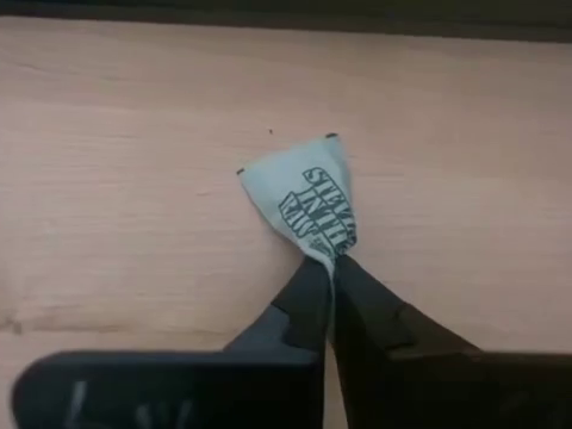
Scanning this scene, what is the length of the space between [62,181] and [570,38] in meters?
0.178

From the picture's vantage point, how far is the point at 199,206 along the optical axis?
0.377 ft

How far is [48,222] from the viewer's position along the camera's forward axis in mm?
112

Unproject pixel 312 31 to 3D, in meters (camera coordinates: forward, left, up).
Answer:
(0.133, -0.009, 0.063)

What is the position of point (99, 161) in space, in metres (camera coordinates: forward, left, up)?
(0.117, 0.057, 0.016)

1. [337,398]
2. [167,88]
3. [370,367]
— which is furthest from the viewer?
[167,88]

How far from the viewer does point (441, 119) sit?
126 millimetres

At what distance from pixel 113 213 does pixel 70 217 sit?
0.040 ft

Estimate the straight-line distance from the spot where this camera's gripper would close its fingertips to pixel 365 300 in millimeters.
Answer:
36

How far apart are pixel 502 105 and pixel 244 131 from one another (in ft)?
0.284

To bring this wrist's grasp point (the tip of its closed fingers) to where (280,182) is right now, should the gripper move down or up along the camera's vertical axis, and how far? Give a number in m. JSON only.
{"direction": "up", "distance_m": 0.028}

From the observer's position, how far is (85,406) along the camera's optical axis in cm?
3.6

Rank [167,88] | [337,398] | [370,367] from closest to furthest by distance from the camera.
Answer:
1. [370,367]
2. [337,398]
3. [167,88]

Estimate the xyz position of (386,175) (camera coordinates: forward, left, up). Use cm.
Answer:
(12.0, -3.1, 1.2)

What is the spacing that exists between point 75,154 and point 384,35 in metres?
0.109

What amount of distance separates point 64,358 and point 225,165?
0.089 m

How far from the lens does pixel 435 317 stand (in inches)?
4.30

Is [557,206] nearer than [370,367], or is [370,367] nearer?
[370,367]

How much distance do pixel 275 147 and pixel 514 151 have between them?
0.077 metres

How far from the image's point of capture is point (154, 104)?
0.123 metres

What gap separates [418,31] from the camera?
0.134 m

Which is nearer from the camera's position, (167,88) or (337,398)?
(337,398)

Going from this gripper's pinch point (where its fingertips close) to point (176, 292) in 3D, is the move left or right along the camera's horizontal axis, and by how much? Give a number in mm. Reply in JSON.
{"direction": "left", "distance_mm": 42}

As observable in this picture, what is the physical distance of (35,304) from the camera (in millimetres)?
106

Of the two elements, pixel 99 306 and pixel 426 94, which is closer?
pixel 99 306

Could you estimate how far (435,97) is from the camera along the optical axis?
0.128m

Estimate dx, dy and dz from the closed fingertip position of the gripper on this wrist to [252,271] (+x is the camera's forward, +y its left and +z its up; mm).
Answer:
(1, 21, 2)
